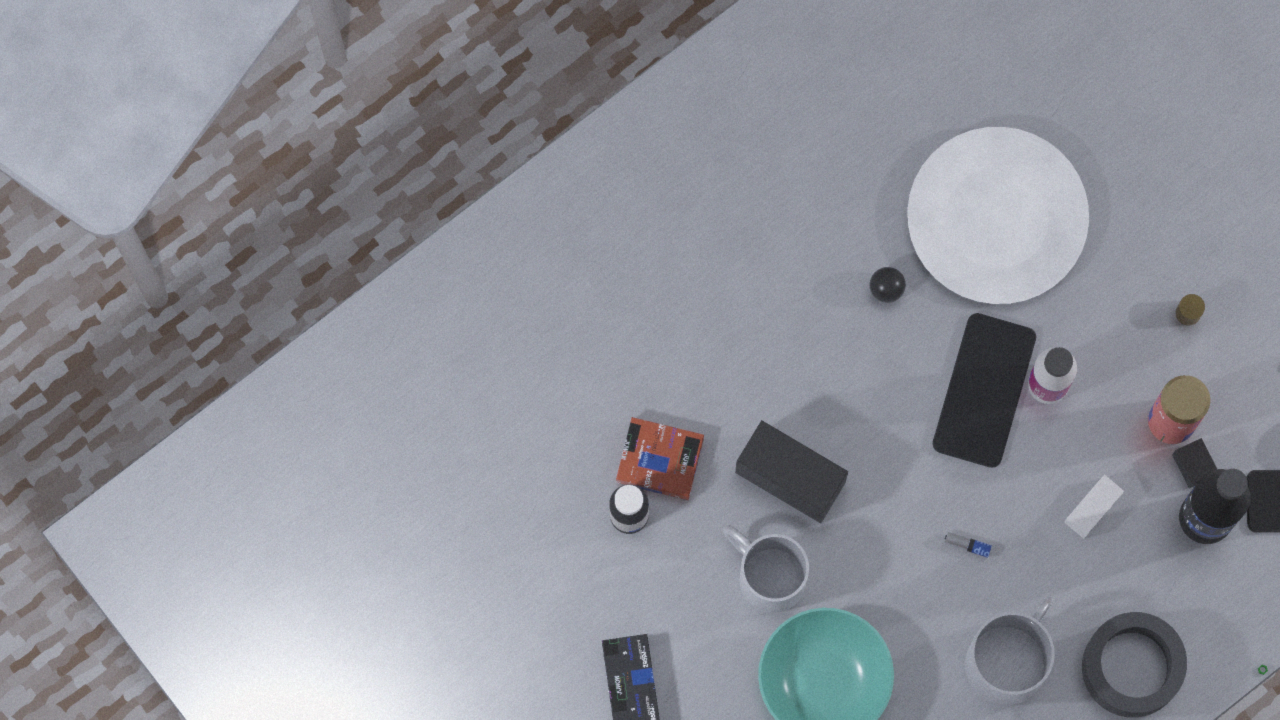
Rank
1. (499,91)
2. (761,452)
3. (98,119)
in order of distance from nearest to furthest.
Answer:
(761,452)
(98,119)
(499,91)

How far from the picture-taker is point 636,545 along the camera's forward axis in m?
4.952

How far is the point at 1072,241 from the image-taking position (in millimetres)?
4998

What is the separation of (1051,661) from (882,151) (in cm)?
61.2

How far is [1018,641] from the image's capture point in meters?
4.927

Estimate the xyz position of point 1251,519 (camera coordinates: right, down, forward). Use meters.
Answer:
(0.664, 0.173, 4.947)

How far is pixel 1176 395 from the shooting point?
15.896ft

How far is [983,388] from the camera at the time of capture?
16.322 ft

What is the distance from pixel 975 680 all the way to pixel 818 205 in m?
0.560

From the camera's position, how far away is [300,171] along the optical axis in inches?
225.88

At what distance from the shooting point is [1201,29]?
199.17 inches

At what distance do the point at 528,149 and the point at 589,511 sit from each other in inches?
35.34

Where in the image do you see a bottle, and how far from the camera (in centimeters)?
[629, 509], 484.9 centimeters

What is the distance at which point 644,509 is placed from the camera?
487.5 cm

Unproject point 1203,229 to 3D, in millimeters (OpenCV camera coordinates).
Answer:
(621, -144, 5016)

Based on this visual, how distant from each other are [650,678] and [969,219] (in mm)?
622

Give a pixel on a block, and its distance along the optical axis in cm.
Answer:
[791,471], 488.5 cm

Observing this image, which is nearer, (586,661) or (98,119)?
(586,661)

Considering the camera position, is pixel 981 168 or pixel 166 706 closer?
pixel 981 168
